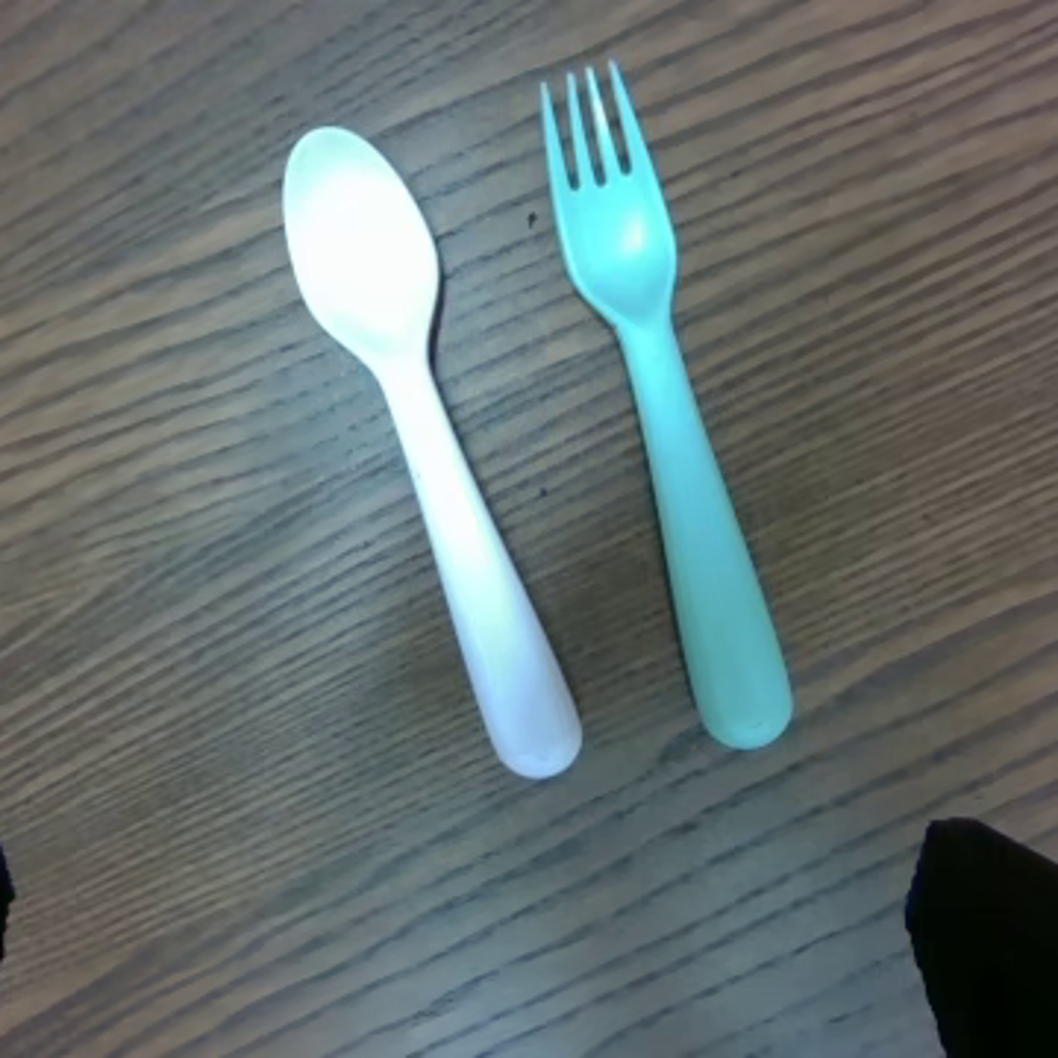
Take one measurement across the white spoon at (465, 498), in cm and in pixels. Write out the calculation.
Actual span ≈ 15.8 cm
Opposite edges: (311, 134), (575, 757)
Span in the image = √((575 - 311)² + (757 - 134)²) = 677 px
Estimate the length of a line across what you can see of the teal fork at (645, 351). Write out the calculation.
Actual span ≈ 16.3 cm
Opposite edges: (574, 76), (748, 747)
Span in the image = √((748 - 574)² + (747 - 76)²) = 693 px
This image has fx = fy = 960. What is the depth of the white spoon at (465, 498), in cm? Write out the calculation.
Depth = focal length · actual span / span in the image = 960 · 15.8 / 677 = 22.4 cm
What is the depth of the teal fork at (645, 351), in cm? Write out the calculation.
Depth = focal length · actual span / span in the image = 960 · 16.3 / 693 = 22.6 cm
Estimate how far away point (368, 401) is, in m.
0.231
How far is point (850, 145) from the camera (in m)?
0.217
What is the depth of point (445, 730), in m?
0.238
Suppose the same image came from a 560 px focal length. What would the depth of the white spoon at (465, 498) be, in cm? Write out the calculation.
Depth = focal length · actual span / span in the image = 560 · 15.8 / 677 = 13.1 cm
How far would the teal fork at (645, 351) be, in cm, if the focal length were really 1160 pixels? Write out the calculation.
Depth = focal length · actual span / span in the image = 1160 · 16.3 / 693 = 27.3 cm
